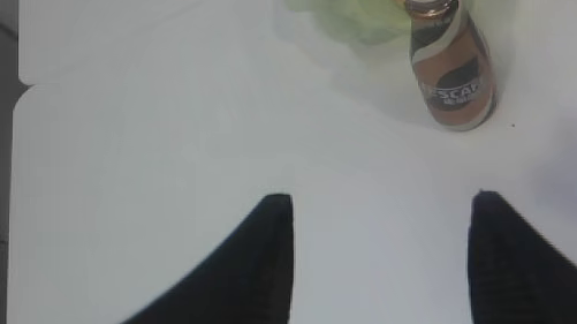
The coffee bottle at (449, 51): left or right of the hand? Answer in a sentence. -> Aligning the TCP with the coffee bottle at (449, 51) requires a shift to the right.
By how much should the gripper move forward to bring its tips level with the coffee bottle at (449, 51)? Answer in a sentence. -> The approach-axis offset between the TCP and the coffee bottle at (449, 51) is 26.2 centimetres.
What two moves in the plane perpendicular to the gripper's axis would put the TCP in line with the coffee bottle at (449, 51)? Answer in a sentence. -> Aligning the claw with the coffee bottle at (449, 51) in the gripper's own frame takes 5.0 centimetres right and 4.3 centimetres down.
